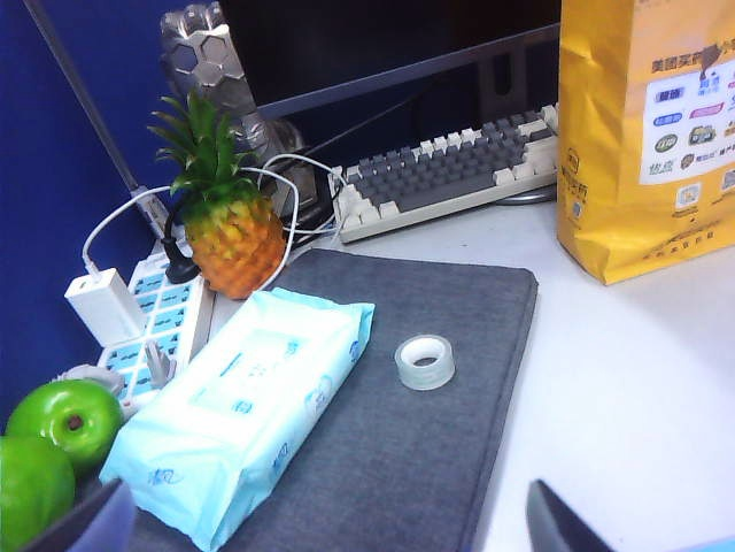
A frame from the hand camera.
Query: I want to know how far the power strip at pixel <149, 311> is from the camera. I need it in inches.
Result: 22in from the camera.
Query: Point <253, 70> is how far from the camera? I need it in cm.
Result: 54cm from the camera.
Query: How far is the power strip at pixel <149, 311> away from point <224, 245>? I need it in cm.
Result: Somewhere around 12cm.
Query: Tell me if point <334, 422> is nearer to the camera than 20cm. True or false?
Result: false
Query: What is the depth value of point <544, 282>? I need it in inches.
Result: Looks like 20in.
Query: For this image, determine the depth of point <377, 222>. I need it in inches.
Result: Approximately 25in.
